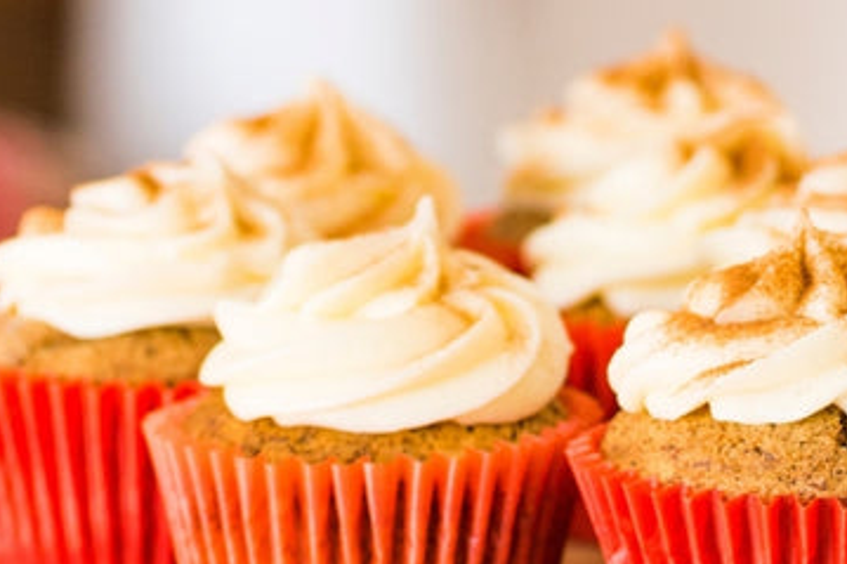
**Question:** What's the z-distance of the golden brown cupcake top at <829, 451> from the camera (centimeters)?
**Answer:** 52.5

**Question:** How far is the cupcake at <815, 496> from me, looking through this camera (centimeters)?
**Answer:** 52.1

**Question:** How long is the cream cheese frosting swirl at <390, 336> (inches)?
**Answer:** 2.1

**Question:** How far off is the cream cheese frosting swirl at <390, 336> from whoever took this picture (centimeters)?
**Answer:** 54.6

